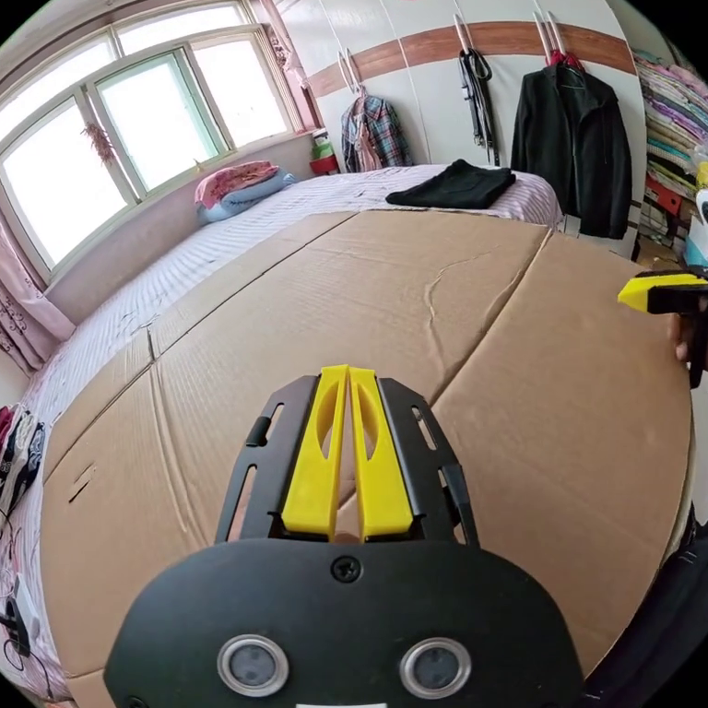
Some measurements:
In camera coordinates, pixel 501,438 has a depth of 215 millimetres.
The actual distance between pixel 490,350 and pixel 245,329 is close to 418 millimetres.
Pixel 490,350 and pixel 245,329 differ in depth, and the closer of them is pixel 490,350.
